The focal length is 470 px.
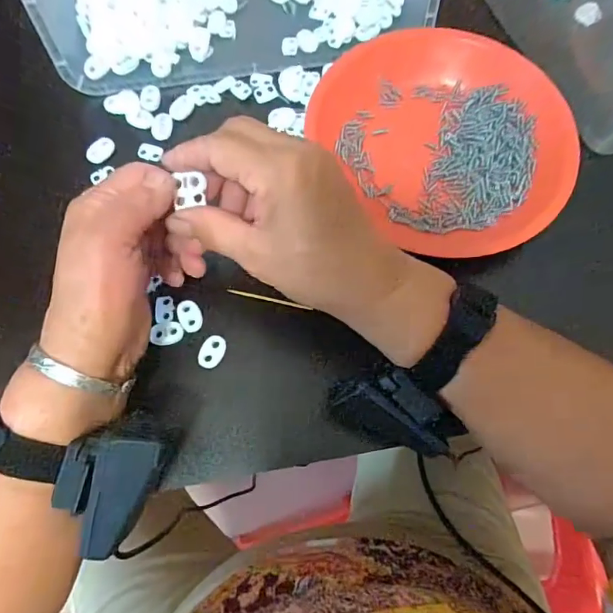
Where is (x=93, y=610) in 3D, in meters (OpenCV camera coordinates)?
(-0.200, 0.286, 0.437)

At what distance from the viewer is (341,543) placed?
0.383m

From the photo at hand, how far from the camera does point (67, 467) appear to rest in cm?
22.8

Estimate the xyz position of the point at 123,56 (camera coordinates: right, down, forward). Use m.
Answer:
(-0.146, -0.200, 0.373)

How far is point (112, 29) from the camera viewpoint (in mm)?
372

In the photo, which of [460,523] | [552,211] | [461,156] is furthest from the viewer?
[460,523]

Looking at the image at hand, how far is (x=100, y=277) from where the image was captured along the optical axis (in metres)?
0.226

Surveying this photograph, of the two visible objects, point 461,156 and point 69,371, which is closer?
point 69,371

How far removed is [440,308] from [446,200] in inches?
5.13

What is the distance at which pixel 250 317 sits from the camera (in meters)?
0.331

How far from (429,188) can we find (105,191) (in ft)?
0.744

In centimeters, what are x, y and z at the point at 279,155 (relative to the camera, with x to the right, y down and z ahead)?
(-1.3, -7.3, 22.5)

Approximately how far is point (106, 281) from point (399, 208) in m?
0.214

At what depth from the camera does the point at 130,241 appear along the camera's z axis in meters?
0.233

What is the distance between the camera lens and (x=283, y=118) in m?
0.368

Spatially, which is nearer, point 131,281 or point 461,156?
point 131,281

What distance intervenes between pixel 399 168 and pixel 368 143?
0.032 m

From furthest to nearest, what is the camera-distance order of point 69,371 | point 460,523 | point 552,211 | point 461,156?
1. point 460,523
2. point 461,156
3. point 552,211
4. point 69,371

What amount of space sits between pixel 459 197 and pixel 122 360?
0.258 metres

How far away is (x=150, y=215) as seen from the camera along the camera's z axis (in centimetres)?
24.3

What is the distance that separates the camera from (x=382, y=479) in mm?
523

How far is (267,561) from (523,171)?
1.181ft

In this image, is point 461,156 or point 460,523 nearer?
point 461,156
